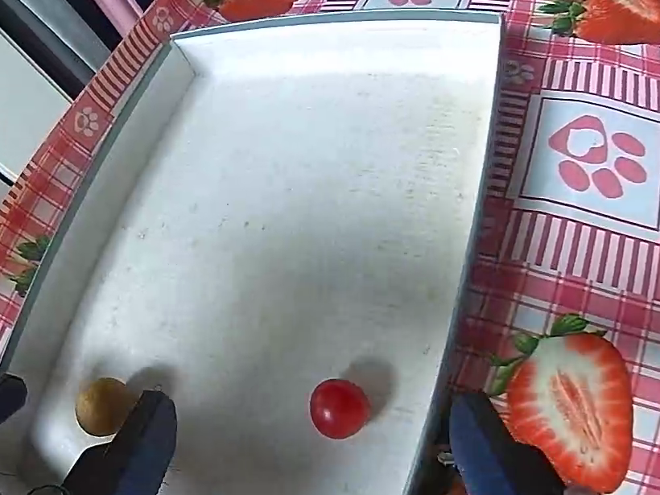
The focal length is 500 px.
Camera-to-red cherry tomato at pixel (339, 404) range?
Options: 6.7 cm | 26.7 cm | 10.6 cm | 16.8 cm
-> 16.8 cm
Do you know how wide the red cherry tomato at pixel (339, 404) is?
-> 2.2 cm.
